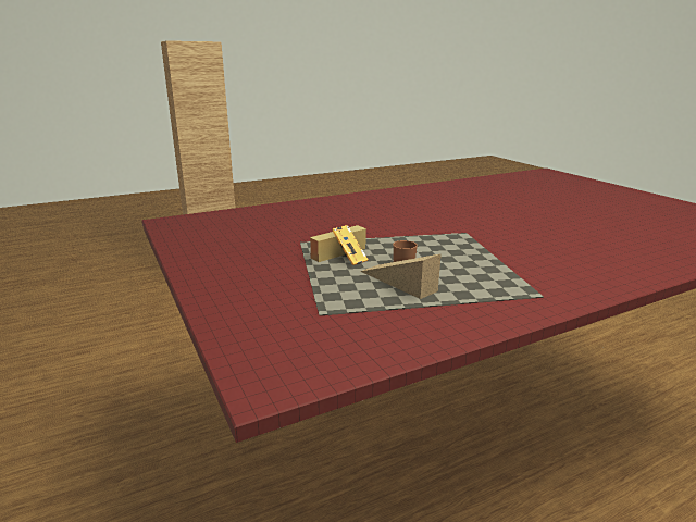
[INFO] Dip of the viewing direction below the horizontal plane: 22°
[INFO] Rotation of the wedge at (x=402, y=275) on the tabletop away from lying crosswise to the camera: 49°
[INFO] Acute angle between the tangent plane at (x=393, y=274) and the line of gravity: 0°
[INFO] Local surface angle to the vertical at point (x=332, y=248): 0°
